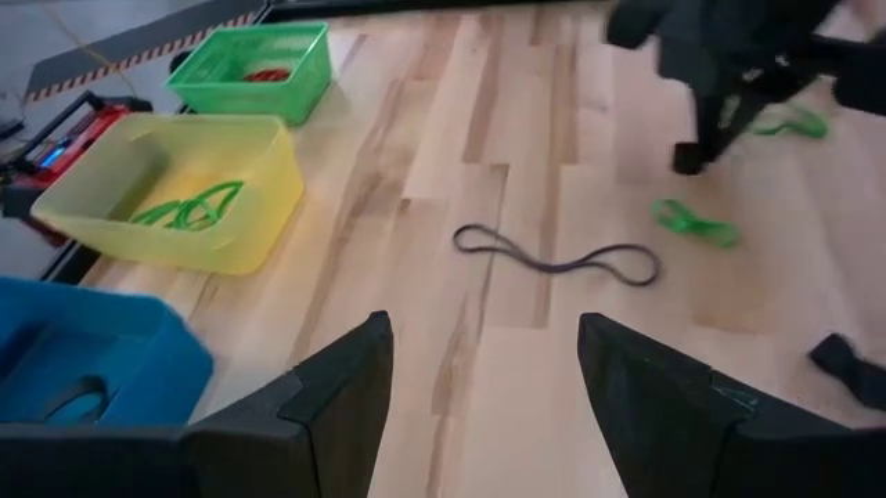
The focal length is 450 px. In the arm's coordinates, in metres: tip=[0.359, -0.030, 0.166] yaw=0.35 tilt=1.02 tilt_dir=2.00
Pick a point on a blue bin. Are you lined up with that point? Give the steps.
Blue bin: at (78, 332)
Going straight down, the gripper lands at: (511, 483)
Offset right in the picture ≈ -0.332 m
Offset up in the picture ≈ 0.117 m
Picture right, in the arm's axes = (cos(yaw), sin(yaw)) = (cos(0.35), sin(0.35)) = (0.939, 0.343)
Picture up, in the arm's axes = (-sin(yaw), cos(yaw)) = (-0.343, 0.939)
Move = offset right * picture right + offset up * picture up = -0.332 * (0.939, 0.343) + 0.117 * (-0.343, 0.939) = (-0.352, -0.004) m
Goal = tip + move = (0.359, -0.030) + (-0.352, -0.004) = (0.007, -0.034) m
Length of the move = sqrt((-0.352)^2 + (-0.004)^2) = 0.352 m
Lined up (within 0.02 m)? 0.352 >= 0.02, so no
